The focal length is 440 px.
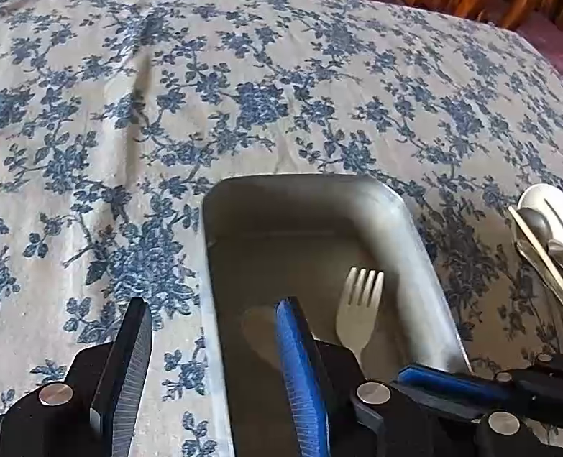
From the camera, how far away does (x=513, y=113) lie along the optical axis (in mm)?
484

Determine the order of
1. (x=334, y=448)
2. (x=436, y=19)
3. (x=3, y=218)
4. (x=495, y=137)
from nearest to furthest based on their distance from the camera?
(x=334, y=448) < (x=3, y=218) < (x=495, y=137) < (x=436, y=19)

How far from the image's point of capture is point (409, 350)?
250 mm

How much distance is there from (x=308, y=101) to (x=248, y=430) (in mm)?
292

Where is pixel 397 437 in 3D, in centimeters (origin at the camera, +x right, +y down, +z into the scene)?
(2.3, 4.0, 7.6)

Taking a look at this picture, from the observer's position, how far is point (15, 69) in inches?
13.78

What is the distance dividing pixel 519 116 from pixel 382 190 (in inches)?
13.52

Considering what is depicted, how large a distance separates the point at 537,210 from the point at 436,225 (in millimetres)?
106

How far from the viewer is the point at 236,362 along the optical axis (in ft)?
0.761

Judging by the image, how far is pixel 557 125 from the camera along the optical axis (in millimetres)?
501

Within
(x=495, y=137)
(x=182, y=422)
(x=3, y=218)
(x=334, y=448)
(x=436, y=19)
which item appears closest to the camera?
(x=334, y=448)

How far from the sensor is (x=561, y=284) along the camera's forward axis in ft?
1.006

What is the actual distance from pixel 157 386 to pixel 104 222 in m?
0.113

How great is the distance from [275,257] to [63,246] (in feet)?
0.438

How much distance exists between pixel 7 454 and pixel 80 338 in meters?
0.171

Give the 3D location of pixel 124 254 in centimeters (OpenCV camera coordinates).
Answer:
(-9.5, 1.6, 25.9)

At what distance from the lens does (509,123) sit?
0.465 metres

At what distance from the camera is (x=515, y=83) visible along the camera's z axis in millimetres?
545

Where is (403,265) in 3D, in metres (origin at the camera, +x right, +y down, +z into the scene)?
(0.073, 0.022, 0.258)

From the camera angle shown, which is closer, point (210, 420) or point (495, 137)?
point (210, 420)

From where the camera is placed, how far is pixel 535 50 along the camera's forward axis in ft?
2.216

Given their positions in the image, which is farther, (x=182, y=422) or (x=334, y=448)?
(x=182, y=422)
